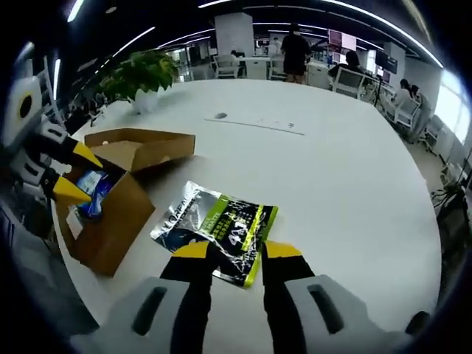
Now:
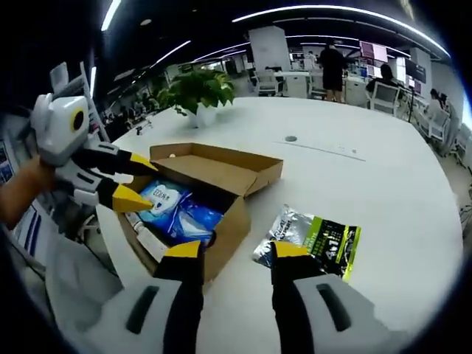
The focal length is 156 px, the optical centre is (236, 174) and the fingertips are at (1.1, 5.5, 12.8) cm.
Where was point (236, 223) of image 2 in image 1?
[128, 200]
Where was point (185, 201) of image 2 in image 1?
[101, 182]
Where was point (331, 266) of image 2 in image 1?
[235, 253]
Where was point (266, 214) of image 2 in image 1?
[171, 193]
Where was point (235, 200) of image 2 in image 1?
[123, 176]
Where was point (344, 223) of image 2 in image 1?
[259, 202]
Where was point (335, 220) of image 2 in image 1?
[247, 200]
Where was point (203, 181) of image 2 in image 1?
[108, 160]
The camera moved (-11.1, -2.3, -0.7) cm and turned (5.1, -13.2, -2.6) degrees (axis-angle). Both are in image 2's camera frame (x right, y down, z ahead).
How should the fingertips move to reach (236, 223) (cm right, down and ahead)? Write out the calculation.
In image 1: (128, 200)
Lens distortion: too large to triangulate
Depth by eye: about 21.2 cm
Right of the camera: about 0.0 cm
Down from the camera: about 7.0 cm
Offset = (right, down, depth) - fingertips = (0.0, 7.0, 21.2) - (1.1, 5.5, 12.8) = (-1.1, 1.5, 8.4) cm
Between the fingers? no
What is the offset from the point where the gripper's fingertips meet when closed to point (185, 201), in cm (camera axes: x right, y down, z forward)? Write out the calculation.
In image 1: (101, 182)
Lens distortion: too large to triangulate
Depth by eye: about 27.9 cm
Right of the camera: about -9.6 cm
Down from the camera: about 5.0 cm
Offset = (right, down, depth) - fingertips = (-9.6, 5.0, 27.9) - (1.1, 5.5, 12.8) = (-10.7, -0.5, 15.1) cm
Between the fingers? no
